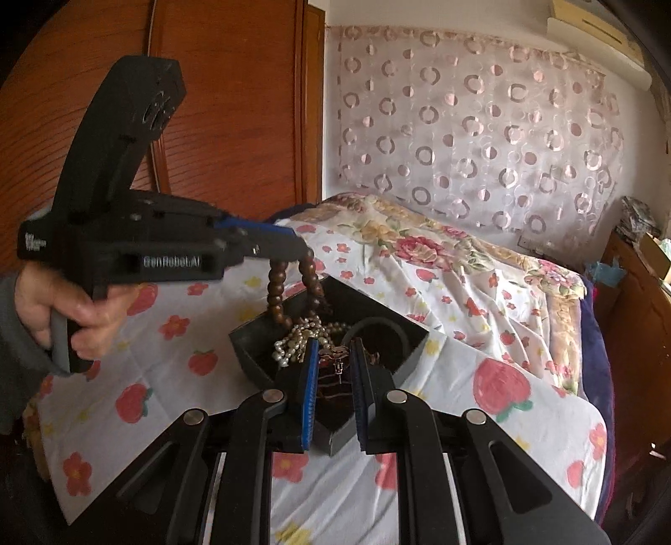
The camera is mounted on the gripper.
[request] Determine whether the spot at (228, 176) is positioned farther from the camera than the black open jewelry box at (247, 339). Return a boolean.
[reply] true
[request] Guess how far the wooden wardrobe at (231, 105) is from the lens. [cm] Leave out the unit.
[reply] 75.4
[request] distance from camera to the spot at (197, 281), in cm? Leave out the unit.
[reply] 9.9
[request] Not the pixel distance, the real one: how far is the wooden wardrobe at (231, 105) from the black open jewelry box at (247, 339), in cm? Leave out the unit.
[reply] 95.2
